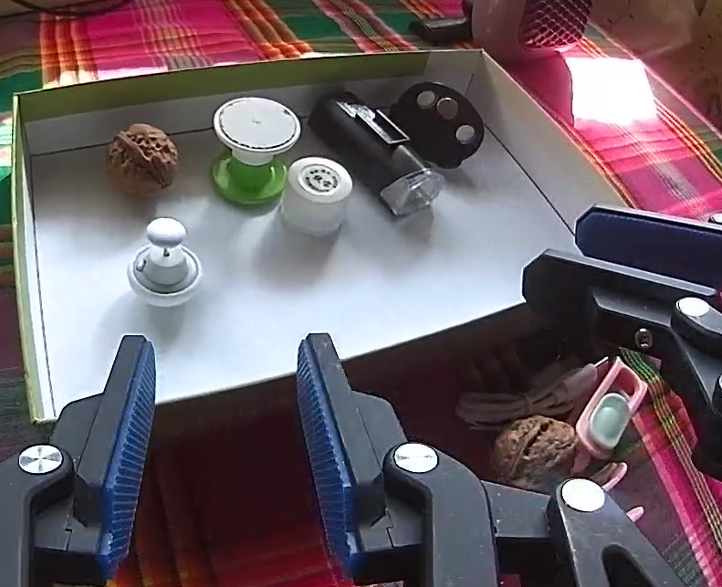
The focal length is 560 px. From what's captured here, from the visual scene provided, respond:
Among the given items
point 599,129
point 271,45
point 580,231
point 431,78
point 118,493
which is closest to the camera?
point 118,493

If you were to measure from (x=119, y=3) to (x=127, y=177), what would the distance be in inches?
7.54

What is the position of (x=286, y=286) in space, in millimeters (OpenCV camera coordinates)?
(-27, -3, 206)

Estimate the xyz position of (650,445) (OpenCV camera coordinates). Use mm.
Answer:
(120, 64, 203)

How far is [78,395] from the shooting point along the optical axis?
15.9 cm

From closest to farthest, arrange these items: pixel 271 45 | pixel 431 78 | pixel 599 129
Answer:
1. pixel 431 78
2. pixel 271 45
3. pixel 599 129

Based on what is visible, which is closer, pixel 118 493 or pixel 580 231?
pixel 118 493

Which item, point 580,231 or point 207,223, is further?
point 207,223

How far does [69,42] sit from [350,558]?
0.317 metres

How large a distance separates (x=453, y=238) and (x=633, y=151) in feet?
0.590

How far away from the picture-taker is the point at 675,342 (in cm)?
11.1

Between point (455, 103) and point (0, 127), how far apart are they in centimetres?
22.0

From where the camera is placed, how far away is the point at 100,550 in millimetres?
66

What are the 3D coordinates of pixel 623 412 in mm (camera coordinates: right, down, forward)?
(94, 43, 180)

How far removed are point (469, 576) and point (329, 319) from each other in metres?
0.143

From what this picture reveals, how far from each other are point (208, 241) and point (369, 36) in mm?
212

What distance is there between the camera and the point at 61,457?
7.5 cm

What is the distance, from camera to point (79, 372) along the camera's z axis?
0.536ft

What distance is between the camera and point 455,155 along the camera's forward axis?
0.853 ft

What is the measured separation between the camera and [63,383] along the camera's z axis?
15.9 cm

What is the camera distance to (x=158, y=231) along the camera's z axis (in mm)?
167

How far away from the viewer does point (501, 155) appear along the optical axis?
286 mm

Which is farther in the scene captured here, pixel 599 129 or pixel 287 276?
pixel 599 129
